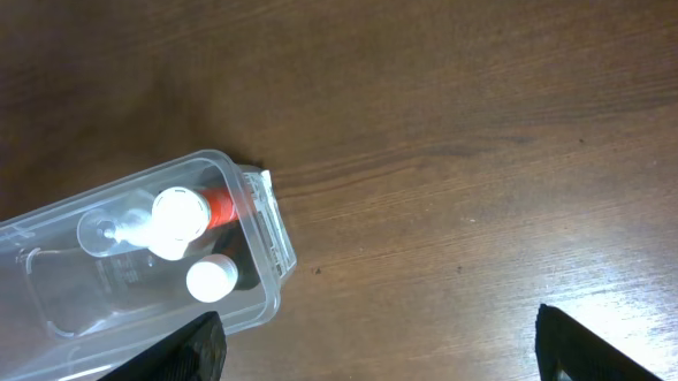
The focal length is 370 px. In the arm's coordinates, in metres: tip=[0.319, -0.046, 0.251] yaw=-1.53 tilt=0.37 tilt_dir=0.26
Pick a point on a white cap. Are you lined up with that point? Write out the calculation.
White cap: at (213, 272)
Spot straight below the gripper: (390, 213)
Offset right in the picture ≈ -0.116 m
Offset up in the picture ≈ -0.029 m
Picture right, in the arm's axes = (cos(yaw), sin(yaw)) = (cos(-1.53), sin(-1.53)) = (0.041, -0.999)
Picture up, in the arm's axes = (-sin(yaw), cos(yaw)) = (0.999, 0.041)
Move = offset right × picture right + offset up × picture up = -0.116 × (0.041, -0.999) + (-0.029) × (0.999, 0.041) = (-0.034, 0.115) m
New position = tip + move = (0.319, -0.046) + (-0.034, 0.115) = (0.285, 0.069) m
Distance to move = √((-0.034)² + 0.115²) = 0.120 m
Lined up (within 0.02 m)? 0.120 ≥ 0.02, so no
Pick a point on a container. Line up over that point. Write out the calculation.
Container: at (96, 298)
Spot straight below the gripper: (390, 213)
Offset right in the picture ≈ -0.310 m
Offset up in the picture ≈ -0.096 m
Picture right, in the arm's axes = (cos(yaw), sin(yaw)) = (cos(-1.53), sin(-1.53)) = (0.041, -0.999)
Picture up, in the arm's axes = (-sin(yaw), cos(yaw)) = (0.999, 0.041)
Move = offset right × picture right + offset up × picture up = -0.310 × (0.041, -0.999) + (-0.096) × (0.999, 0.041) = (-0.109, 0.306) m
New position = tip + move = (0.319, -0.046) + (-0.109, 0.306) = (0.210, 0.260) m
Distance to move = √((-0.109)² + 0.306²) = 0.325 m
Lined up before the move (within 0.02 m)? 0.325 ≥ 0.02, so no
